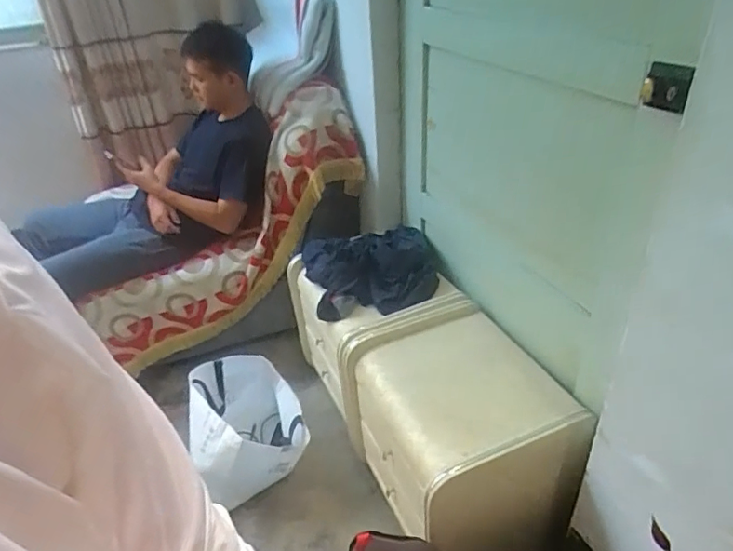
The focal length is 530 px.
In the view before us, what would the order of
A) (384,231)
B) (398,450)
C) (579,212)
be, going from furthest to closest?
(384,231), (579,212), (398,450)

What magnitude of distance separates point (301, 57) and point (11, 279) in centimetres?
168.2

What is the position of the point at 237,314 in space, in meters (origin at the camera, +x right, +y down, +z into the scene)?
(-0.476, 0.143, 1.940)

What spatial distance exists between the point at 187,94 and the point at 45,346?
2.13 m

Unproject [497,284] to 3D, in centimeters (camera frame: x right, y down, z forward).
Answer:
(34.3, 2.3, 137.8)

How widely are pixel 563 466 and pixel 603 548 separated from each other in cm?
16.2

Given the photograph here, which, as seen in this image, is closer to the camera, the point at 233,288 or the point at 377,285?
the point at 377,285

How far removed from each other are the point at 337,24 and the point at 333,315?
0.97 m

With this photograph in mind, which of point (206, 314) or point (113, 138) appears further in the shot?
point (113, 138)

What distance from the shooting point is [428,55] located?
1318 millimetres

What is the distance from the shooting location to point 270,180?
1662 millimetres

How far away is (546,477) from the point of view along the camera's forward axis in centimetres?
105.4

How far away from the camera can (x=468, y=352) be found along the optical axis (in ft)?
4.24

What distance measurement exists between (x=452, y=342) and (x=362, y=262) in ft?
1.21

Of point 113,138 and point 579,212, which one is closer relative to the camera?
point 579,212

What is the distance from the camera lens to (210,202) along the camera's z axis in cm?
171.4

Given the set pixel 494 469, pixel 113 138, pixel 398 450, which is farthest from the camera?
pixel 113 138

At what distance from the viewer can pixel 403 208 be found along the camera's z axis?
1.68 metres

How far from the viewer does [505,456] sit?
102.7cm

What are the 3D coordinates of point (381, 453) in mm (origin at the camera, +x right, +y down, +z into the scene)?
(37, 434, 1281)

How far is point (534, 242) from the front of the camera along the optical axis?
1.22 m

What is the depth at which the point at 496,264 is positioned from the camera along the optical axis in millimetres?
1394

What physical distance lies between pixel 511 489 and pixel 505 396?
0.658 feet
